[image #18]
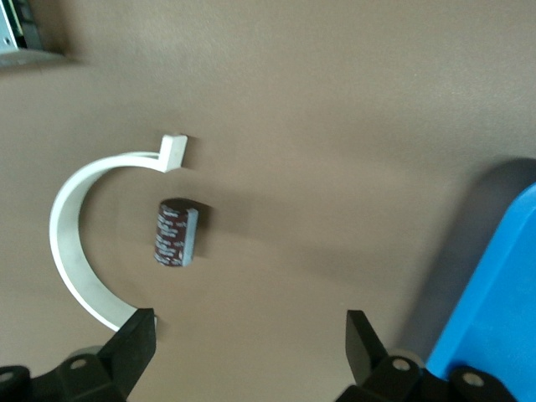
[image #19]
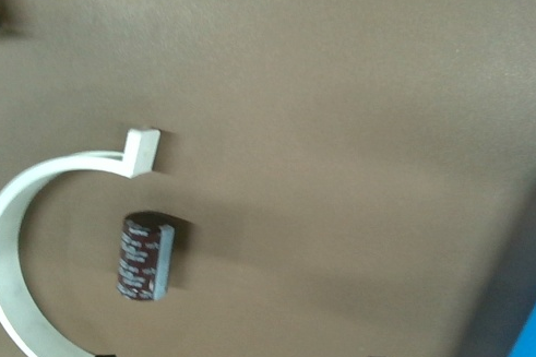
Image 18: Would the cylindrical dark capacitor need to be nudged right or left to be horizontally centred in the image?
Right.
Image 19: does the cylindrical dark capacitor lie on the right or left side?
Left.
